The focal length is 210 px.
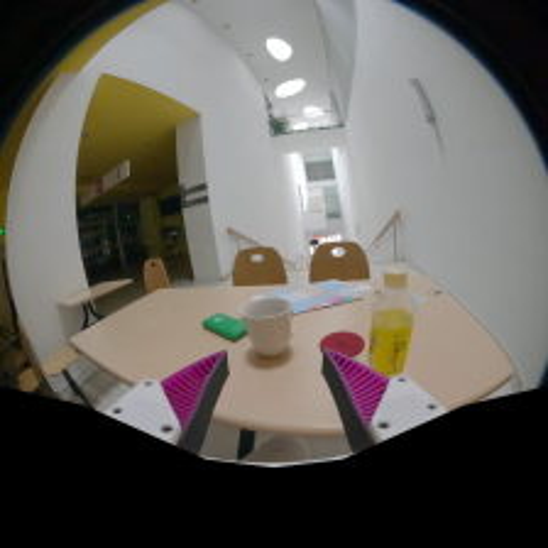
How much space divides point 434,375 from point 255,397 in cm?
28.9

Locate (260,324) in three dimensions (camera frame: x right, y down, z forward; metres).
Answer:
(-0.024, 0.087, 0.361)

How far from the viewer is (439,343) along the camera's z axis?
0.999 feet

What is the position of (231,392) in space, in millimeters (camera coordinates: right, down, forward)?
(-69, 191, 300)

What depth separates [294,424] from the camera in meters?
0.225

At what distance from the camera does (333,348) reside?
1.255 feet

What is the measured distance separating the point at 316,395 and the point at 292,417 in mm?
54

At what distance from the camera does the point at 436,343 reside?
0.309m

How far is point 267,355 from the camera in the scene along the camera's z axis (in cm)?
38.9

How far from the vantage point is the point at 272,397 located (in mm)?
283

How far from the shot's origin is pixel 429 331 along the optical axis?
0.354 m

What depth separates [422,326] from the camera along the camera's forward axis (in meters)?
0.380

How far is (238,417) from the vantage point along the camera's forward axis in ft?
0.808

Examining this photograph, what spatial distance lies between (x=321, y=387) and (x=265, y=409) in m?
0.092

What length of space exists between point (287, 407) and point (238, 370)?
128 mm

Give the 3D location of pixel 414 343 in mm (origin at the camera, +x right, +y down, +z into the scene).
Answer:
(273, 137, 334)

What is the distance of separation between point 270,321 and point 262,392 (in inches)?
4.78
